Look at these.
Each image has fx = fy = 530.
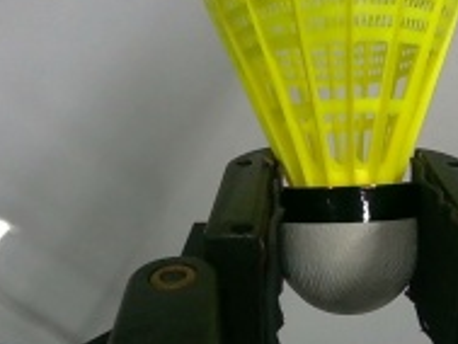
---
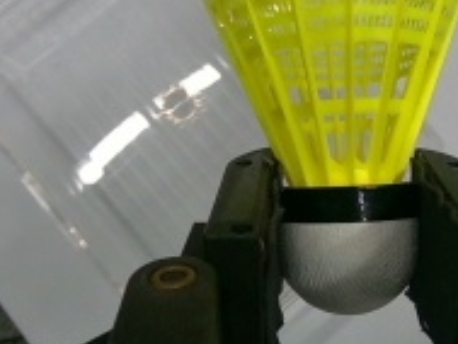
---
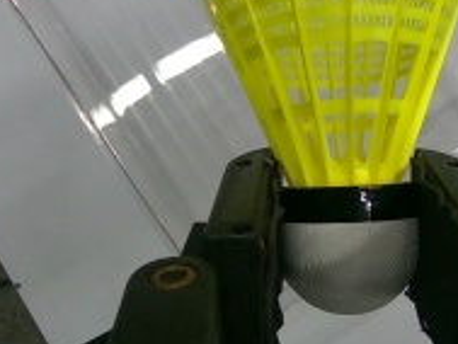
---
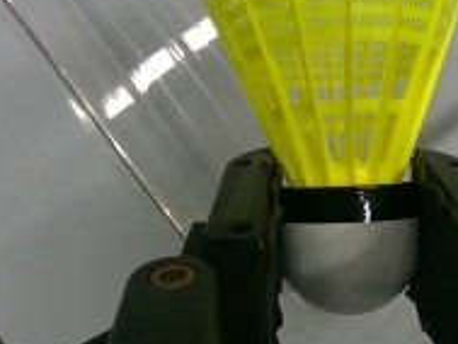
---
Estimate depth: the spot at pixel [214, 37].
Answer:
181 millimeters.
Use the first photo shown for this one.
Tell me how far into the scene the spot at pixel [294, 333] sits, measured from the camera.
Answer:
234 millimeters.
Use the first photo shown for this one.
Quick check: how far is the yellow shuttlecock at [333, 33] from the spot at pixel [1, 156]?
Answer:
207 millimeters.
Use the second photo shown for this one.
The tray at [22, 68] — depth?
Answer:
346 millimeters.
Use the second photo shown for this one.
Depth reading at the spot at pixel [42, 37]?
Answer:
347 millimeters.
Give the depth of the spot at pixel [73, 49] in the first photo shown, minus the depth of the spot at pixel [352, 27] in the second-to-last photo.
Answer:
174 millimeters.
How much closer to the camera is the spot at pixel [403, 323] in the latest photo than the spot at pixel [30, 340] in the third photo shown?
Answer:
733 millimeters.
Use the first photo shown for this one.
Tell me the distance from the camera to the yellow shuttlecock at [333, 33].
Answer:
74 millimeters.
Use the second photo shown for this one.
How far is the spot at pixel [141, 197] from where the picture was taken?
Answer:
327 millimeters.
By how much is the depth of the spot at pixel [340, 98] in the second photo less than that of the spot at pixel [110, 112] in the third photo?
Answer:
193 millimeters.
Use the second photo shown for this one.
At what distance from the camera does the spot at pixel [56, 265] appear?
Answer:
330 millimeters.
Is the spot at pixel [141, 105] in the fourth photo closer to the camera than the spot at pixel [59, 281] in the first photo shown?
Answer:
Yes.
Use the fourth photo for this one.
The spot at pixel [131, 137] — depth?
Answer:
183 millimeters.
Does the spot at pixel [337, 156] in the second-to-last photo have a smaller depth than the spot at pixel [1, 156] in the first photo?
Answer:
Yes.
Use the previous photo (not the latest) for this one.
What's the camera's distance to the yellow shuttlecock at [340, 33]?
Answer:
73 millimeters.
